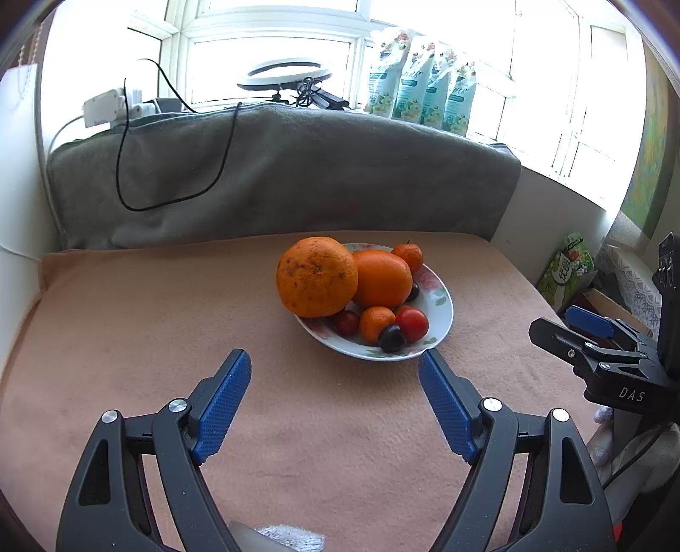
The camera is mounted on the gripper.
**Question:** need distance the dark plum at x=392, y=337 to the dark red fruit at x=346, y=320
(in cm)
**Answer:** 5.2 cm

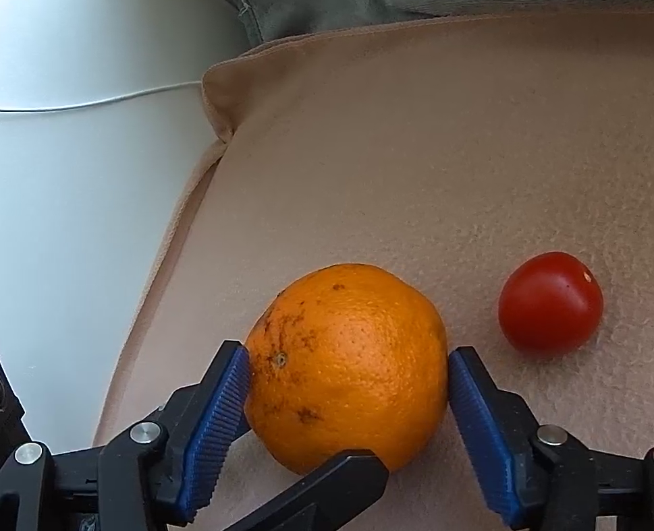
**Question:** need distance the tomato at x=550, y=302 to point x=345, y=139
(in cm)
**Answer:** 14.8 cm

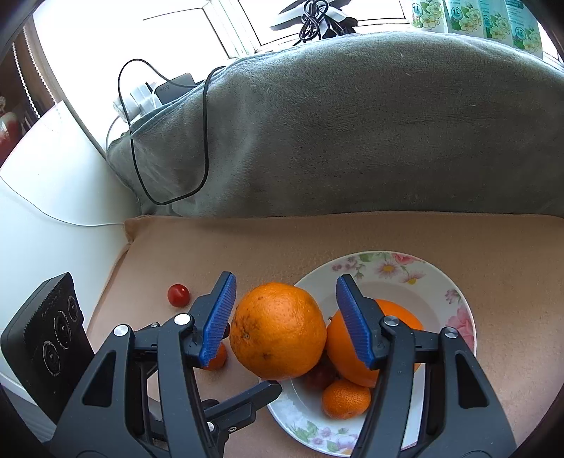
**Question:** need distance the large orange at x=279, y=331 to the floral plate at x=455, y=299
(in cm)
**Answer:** 13.9 cm

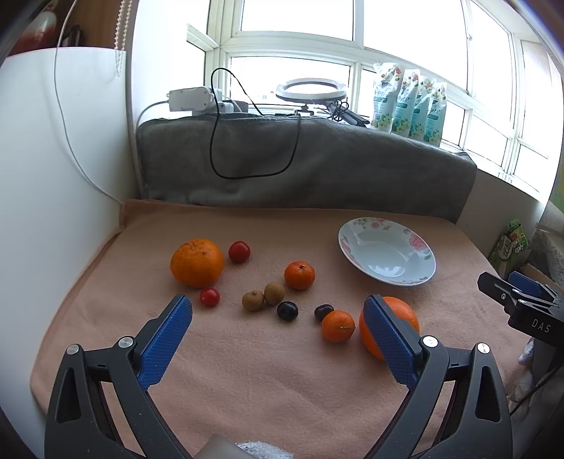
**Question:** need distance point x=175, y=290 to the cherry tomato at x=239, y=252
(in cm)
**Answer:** 10.9 cm

